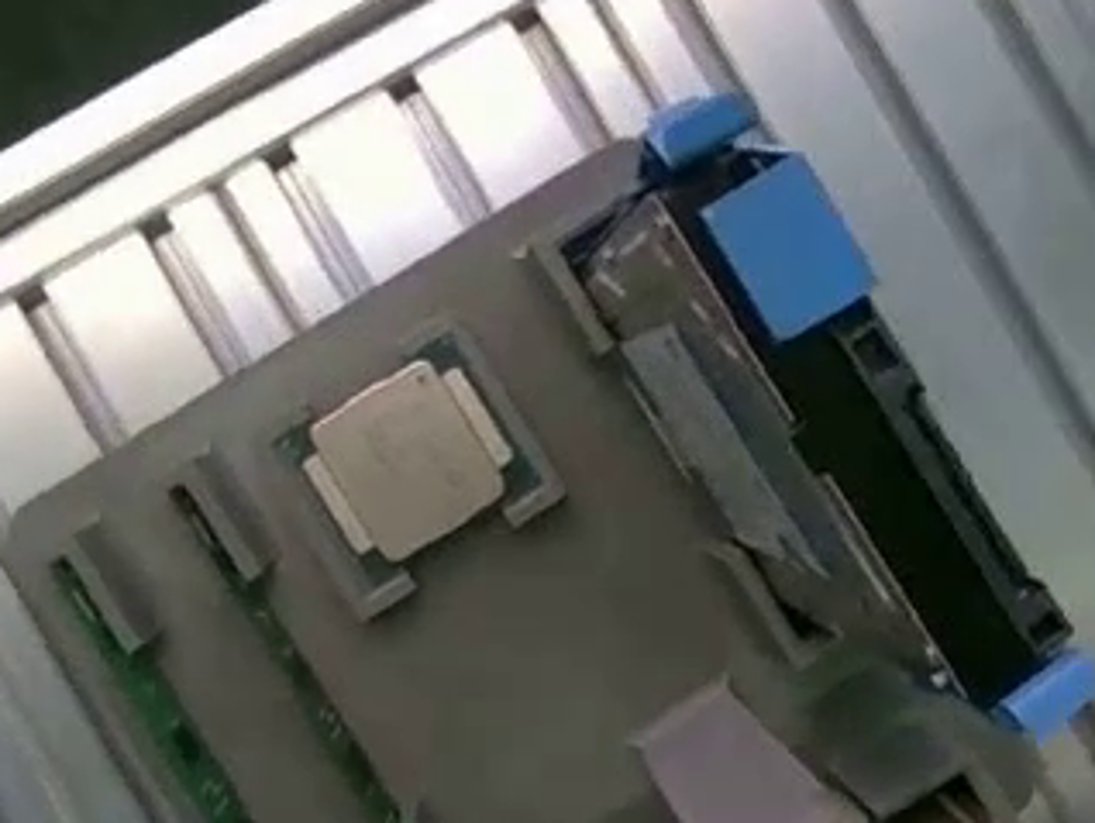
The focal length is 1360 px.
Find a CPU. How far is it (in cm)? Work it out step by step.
Position in the image: (408, 459)
Opposite edges: (362, 390), (450, 533)
Apparent span = √((450 − 362)² + (533 − 390)²) = 168 px
True span ≈ 4.5 cm
Distance from the camera = focal length × true span ÷ apparent span = 1360 × 4.5 ÷ 168 = 36.4 cm
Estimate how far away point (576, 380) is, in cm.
37.3
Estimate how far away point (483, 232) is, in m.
0.376
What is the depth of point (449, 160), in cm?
38.8
